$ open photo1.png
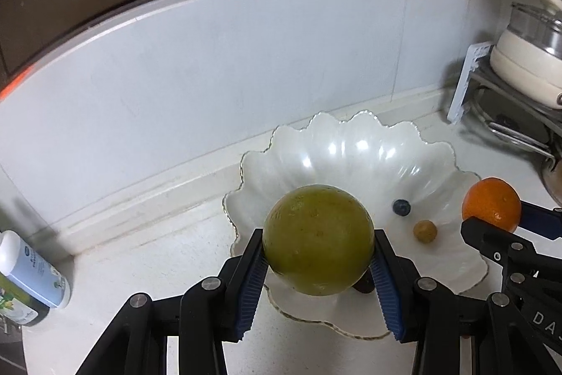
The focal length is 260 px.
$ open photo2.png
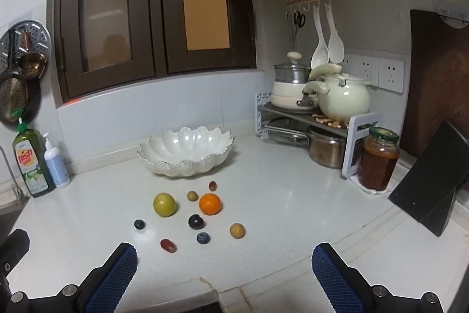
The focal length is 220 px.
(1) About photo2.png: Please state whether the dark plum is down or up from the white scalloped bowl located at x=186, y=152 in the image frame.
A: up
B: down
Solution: B
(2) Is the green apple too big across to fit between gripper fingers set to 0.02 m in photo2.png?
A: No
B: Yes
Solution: B
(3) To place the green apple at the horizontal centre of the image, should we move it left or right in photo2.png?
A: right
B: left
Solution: A
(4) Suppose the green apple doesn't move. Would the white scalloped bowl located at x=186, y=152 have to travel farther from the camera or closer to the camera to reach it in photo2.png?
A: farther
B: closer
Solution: B
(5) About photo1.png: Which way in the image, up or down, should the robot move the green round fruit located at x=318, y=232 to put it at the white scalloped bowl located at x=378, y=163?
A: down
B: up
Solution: B
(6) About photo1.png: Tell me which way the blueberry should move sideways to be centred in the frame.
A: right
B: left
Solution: B
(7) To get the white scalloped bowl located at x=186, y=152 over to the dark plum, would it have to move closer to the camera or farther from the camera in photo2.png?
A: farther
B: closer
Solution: B
